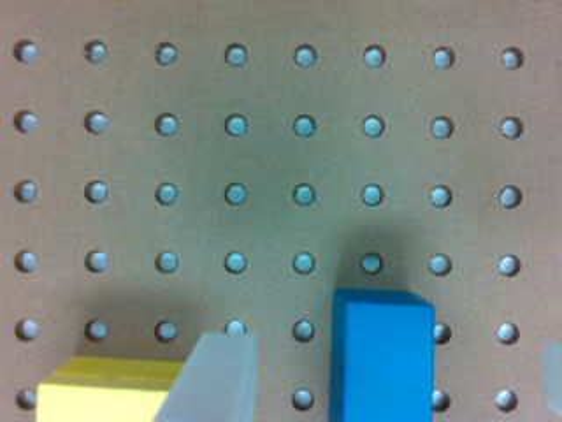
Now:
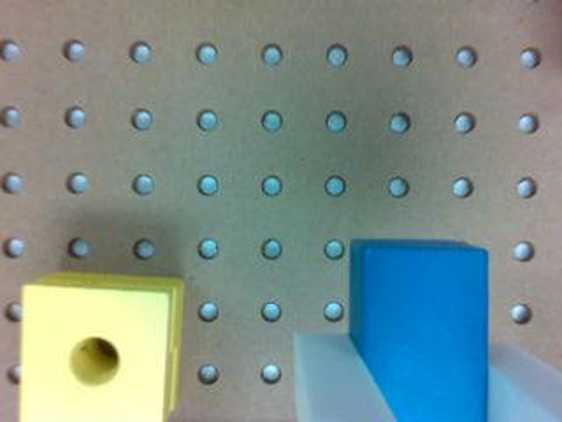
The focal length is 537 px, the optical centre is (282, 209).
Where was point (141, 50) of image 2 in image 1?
[167, 121]
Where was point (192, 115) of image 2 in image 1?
[219, 188]
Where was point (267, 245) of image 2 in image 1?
[299, 326]
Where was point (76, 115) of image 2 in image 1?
[97, 189]
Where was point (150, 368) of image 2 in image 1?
out of view
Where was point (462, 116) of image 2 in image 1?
[505, 190]
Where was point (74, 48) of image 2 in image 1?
[96, 118]
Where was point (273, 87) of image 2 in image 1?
[305, 159]
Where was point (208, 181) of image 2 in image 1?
[235, 258]
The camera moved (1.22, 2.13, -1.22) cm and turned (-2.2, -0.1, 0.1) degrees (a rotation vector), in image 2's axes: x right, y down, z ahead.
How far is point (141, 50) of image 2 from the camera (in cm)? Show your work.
Same point in image 1: (167, 121)
Lens distortion: small
With the camera's turn undone = (167, 121) rotated by (2.2, 0.1, -0.1) degrees = (167, 100)
Parallax in y = 100 - 50 = 50 px
Pixels from centre = 100 - 209 = -109 px
Depth = (focal length · move down - pixels from centre · move ahead) / parallax = (537 · 2.13 - (-109) · (-1.22)) / 50 = (1143.81 - 132.98) / 50 = 1010.83 / 50 = 20.2 cm
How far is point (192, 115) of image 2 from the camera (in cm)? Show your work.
Same point in image 1: (219, 188)
Lens distortion: small
With the camera's turn undone = (219, 188) rotated by (2.2, 0.1, -0.1) degrees = (220, 167)
Parallax in y = 167 - 115 = 52 px
Pixels from centre = 167 - 209 = -42 px
Depth = (focal length · move down - pixels from centre · move ahead) / parallax = (537 · 2.13 - (-42) · (-1.22)) / 52 = (1143.81 - 51.24) / 52 = 1092.57 / 52 = 21.0 cm
